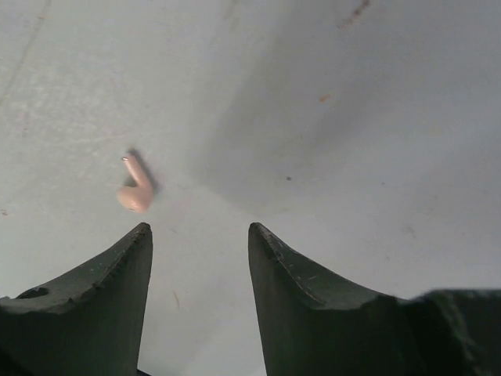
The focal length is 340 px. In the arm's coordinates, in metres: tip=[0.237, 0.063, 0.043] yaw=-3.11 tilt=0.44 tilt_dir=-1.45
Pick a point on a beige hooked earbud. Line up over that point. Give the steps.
Beige hooked earbud: at (135, 196)
Going straight down, the gripper lands at: (202, 190)
Offset right in the image ≈ -0.037 m
Offset up in the image ≈ -0.003 m
Image right, in the arm's axes = (cos(yaw), sin(yaw)) = (cos(-3.11), sin(-3.11)) = (-1.000, -0.032)
Image up, in the arm's axes = (-sin(yaw), cos(yaw)) = (0.032, -1.000)
Move = offset right · image right + offset up · image up = -0.037 · (-1.000, -0.032) + (-0.003) · (0.032, -1.000) = (0.037, 0.004) m
Target = tip + move = (0.237, 0.063) + (0.037, 0.004) = (0.274, 0.067) m
Distance to move = √(0.037² + 0.004²) = 0.037 m
Lined up before the move (within 0.02 m)? 0.037 ≥ 0.02, so no
